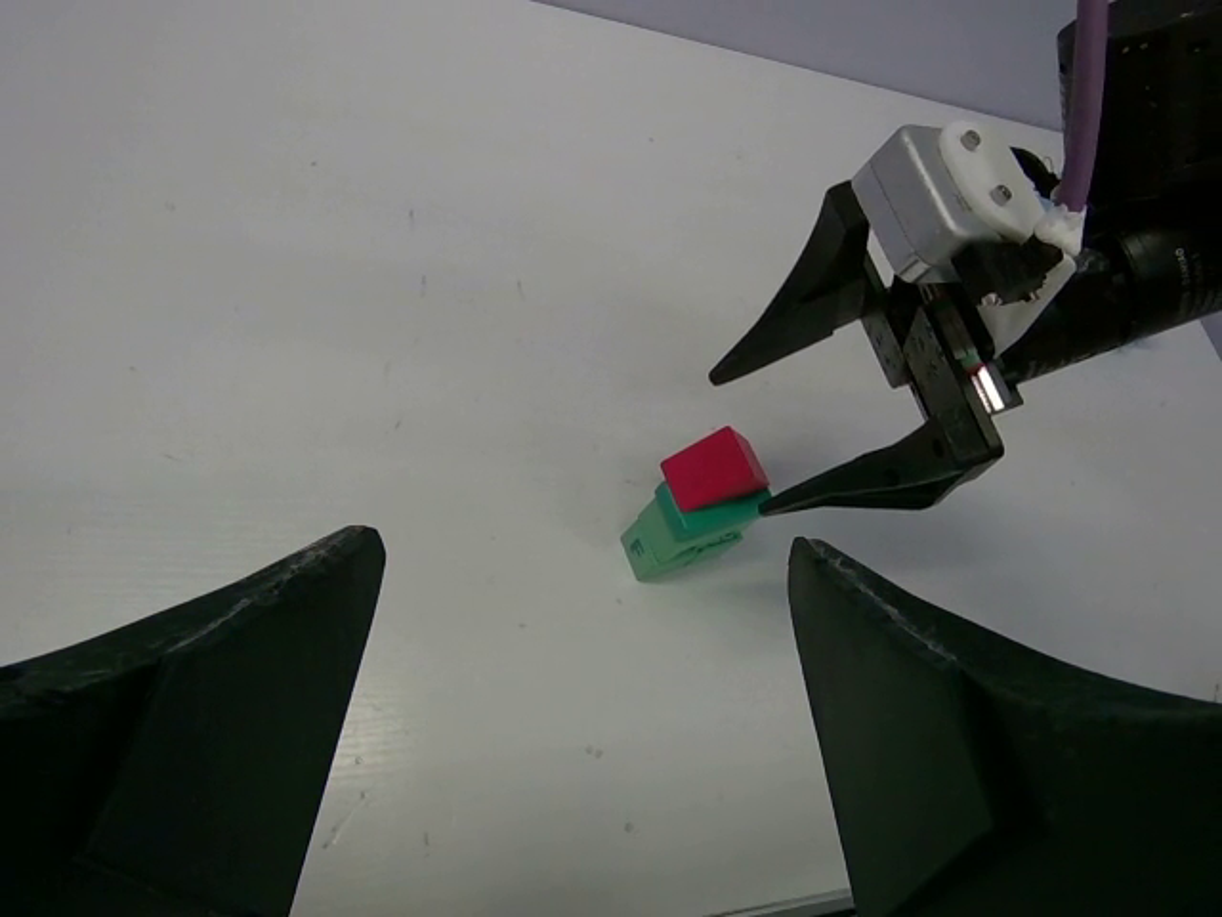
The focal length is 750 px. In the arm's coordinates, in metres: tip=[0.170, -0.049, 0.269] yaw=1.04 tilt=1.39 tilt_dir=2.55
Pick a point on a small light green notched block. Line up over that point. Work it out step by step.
Small light green notched block: at (669, 539)
Spot straight below the gripper: (419, 736)
Error right in the picture ≈ 0.110 m
Error up in the picture ≈ 0.098 m
Picture right, in the arm's axes = (cos(yaw), sin(yaw)) = (cos(1.04), sin(1.04)) = (0.506, 0.862)
Picture up, in the arm's axes = (-sin(yaw), cos(yaw)) = (-0.862, 0.506)
Move = error right × picture right + error up × picture up = 0.110 × (0.506, 0.862) + 0.098 × (-0.862, 0.506) = (-0.029, 0.144) m
New position = tip + move = (0.170, -0.049) + (-0.029, 0.144) = (0.141, 0.095) m
Length of the move = √((-0.029)² + 0.144²) = 0.147 m
Lined up before the move (within 0.02 m)? 0.147 ≥ 0.02, so no
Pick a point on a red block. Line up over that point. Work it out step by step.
Red block: at (718, 469)
Spot straight below the gripper: (419, 736)
Error right in the picture ≈ 0.119 m
Error up in the picture ≈ 0.121 m
Picture right, in the arm's axes = (cos(yaw), sin(yaw)) = (cos(1.04), sin(1.04)) = (0.506, 0.862)
Picture up, in the arm's axes = (-sin(yaw), cos(yaw)) = (-0.862, 0.506)
Move = error right × picture right + error up × picture up = 0.119 × (0.506, 0.862) + 0.121 × (-0.862, 0.506) = (-0.044, 0.164) m
New position = tip + move = (0.170, -0.049) + (-0.044, 0.164) = (0.126, 0.115) m
Length of the move = √((-0.044)² + 0.164²) = 0.170 m
Lined up before the move (within 0.02 m)? 0.170 ≥ 0.02, so no
